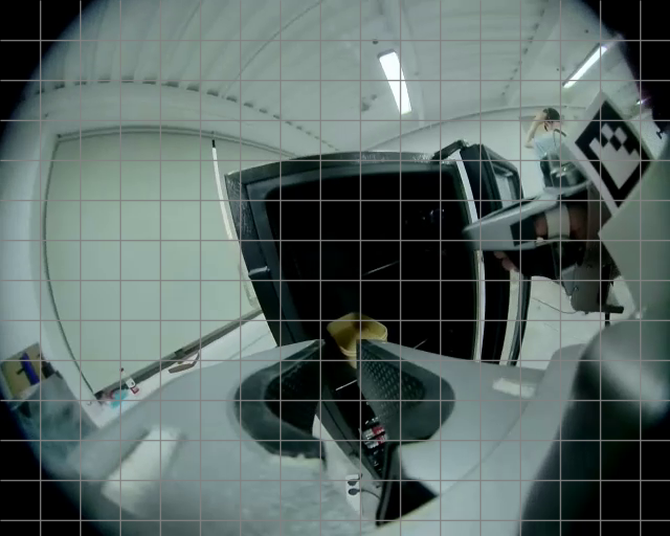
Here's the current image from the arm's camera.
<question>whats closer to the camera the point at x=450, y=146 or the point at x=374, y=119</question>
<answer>the point at x=450, y=146</answer>
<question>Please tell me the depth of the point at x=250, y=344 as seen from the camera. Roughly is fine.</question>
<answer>approximately 3 feet</answer>
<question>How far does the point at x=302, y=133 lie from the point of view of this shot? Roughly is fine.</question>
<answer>approximately 7 feet</answer>
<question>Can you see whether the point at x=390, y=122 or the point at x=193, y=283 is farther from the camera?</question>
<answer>the point at x=390, y=122</answer>
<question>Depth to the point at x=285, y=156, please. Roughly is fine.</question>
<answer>approximately 7 feet</answer>
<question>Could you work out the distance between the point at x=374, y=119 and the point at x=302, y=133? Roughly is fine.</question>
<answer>approximately 4 feet</answer>
